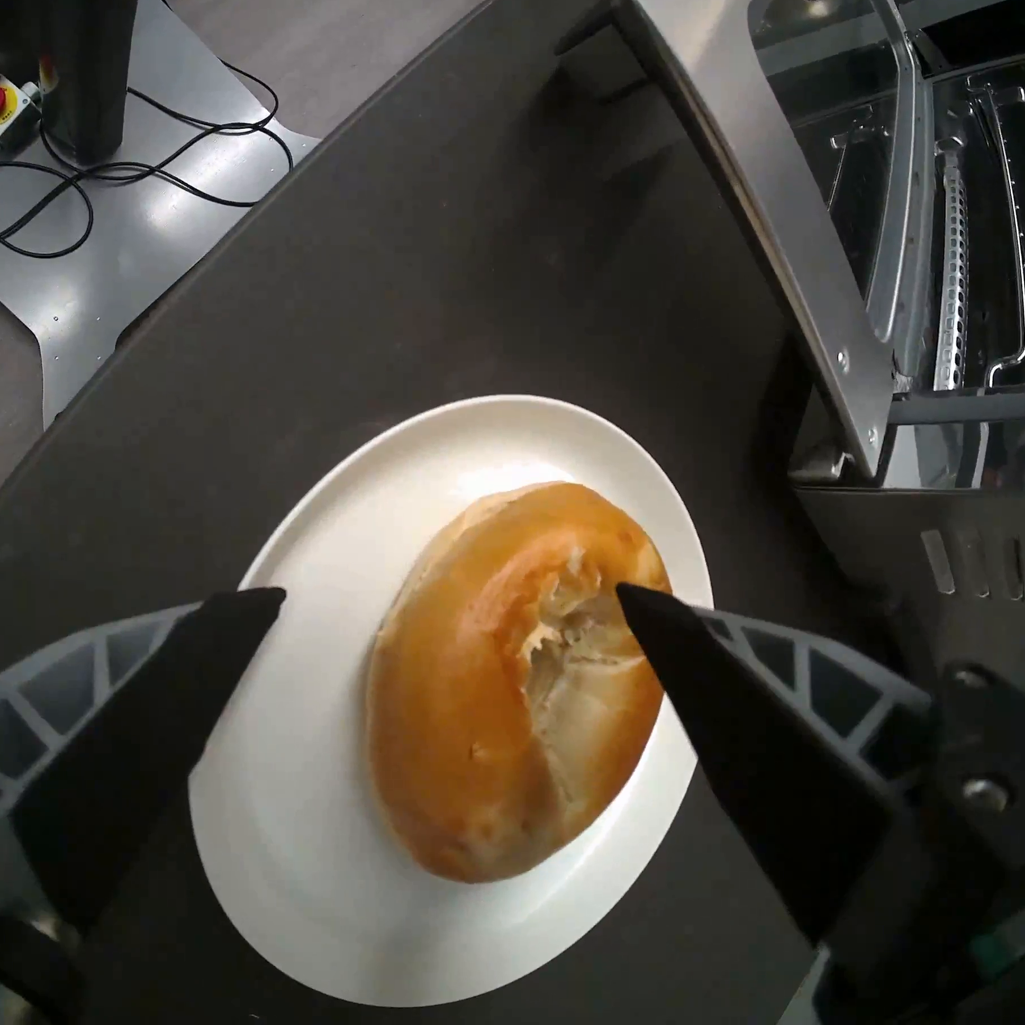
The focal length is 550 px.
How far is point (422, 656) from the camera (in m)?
0.119
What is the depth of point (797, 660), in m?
0.074
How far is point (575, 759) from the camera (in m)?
0.130
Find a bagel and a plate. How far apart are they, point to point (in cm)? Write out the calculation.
Bagel: at (479, 724), depth ≈ 11.7 cm
Plate: at (329, 686), depth ≈ 13.6 cm
Offset in the image plane ≈ 3.7 cm
Depth offset = 13.6 − 11.7 = 1.9 cm
Total distance = √(offset in the image plane² + depth offset²) = √(3.7² + 1.9²) = 4.2 cm
